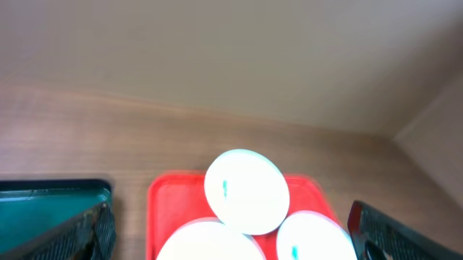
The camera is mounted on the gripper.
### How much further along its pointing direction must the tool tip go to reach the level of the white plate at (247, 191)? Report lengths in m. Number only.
0.333

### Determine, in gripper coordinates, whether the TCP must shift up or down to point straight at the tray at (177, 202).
down

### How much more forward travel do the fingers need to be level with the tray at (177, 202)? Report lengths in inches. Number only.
10.7

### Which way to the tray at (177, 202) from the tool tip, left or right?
left

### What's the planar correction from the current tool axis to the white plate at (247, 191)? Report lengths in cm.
right by 3.3, down by 27.3

